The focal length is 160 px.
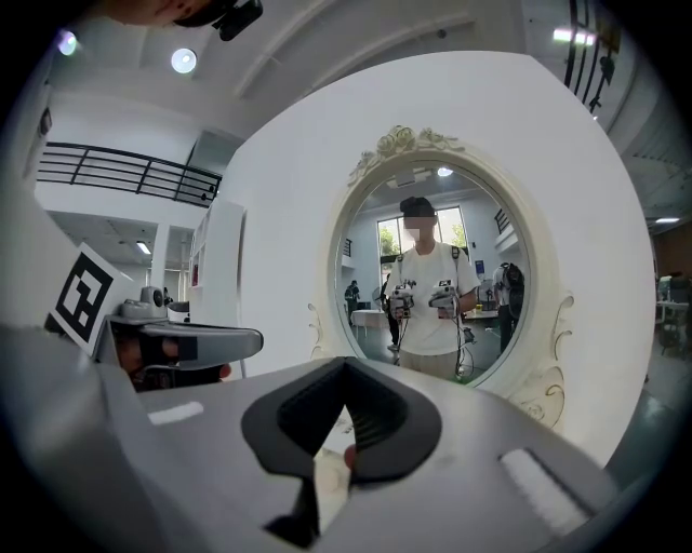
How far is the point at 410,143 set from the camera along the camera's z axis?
0.311 m

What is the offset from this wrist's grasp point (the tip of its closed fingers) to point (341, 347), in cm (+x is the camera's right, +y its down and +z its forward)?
(-0.5, 13.9, 31.1)

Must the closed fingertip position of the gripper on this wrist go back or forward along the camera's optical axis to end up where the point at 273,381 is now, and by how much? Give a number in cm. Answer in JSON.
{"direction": "back", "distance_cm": 3.8}

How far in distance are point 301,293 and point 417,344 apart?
38.7 centimetres

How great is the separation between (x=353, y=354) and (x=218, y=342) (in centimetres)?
35.6

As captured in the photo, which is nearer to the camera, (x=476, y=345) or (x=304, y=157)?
(x=476, y=345)

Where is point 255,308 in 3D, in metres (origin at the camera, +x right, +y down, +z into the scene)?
(-0.481, 0.174, 0.805)

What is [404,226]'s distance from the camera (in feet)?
1.192

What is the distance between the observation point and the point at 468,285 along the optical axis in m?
0.284

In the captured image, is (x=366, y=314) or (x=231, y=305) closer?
(x=366, y=314)

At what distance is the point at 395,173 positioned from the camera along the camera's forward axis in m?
0.370

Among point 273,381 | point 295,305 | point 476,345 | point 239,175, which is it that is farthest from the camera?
point 239,175

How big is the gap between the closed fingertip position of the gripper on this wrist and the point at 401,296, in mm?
288

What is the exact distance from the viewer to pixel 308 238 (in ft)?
1.759

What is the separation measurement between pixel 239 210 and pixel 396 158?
49.63 inches

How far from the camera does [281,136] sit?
2.750ft

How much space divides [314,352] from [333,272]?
0.254m

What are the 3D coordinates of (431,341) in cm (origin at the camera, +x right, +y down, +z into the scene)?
(18.6, 14.2, 31.4)

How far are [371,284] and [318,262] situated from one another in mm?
169

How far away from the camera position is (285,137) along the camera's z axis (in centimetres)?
79.1

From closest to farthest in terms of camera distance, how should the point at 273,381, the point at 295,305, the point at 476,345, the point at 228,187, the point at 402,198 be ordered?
the point at 273,381, the point at 476,345, the point at 402,198, the point at 295,305, the point at 228,187

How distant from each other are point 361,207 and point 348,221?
53mm

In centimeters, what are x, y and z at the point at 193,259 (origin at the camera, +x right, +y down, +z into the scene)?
(-155.9, -16.7, 131.0)

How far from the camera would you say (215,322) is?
932 mm

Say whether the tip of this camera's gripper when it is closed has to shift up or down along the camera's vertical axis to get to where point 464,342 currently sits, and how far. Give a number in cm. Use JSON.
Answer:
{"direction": "down", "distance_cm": 8.4}

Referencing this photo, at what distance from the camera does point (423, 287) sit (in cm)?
33.6
